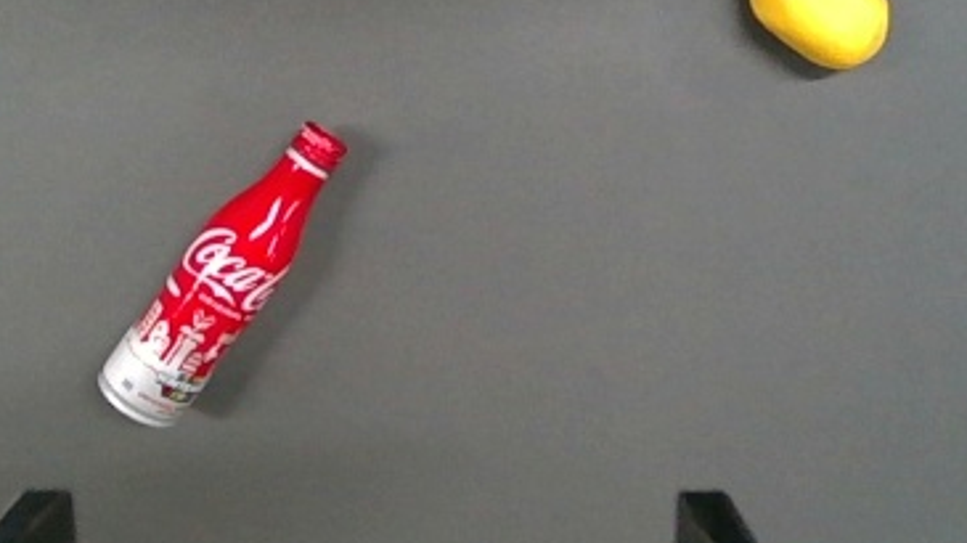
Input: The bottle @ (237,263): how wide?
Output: roughly 5.0 centimeters
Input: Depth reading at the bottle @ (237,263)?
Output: About 55.0 centimeters from the camera.
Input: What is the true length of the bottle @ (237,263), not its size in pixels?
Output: Estimated 19.1 centimeters.
